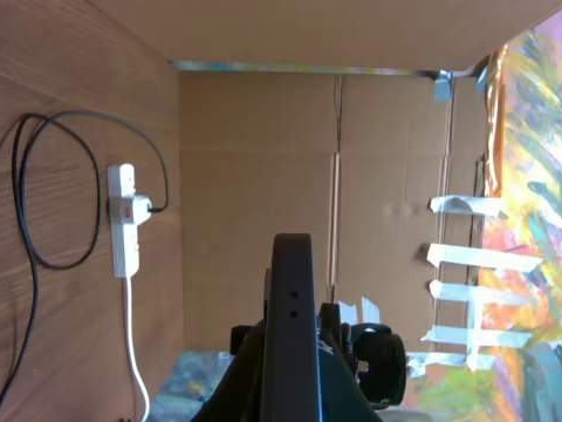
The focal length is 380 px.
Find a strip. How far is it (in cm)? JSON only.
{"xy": [463, 256], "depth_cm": 108.3}
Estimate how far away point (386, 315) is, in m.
1.11
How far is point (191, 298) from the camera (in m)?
1.12
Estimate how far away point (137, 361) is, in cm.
80.0
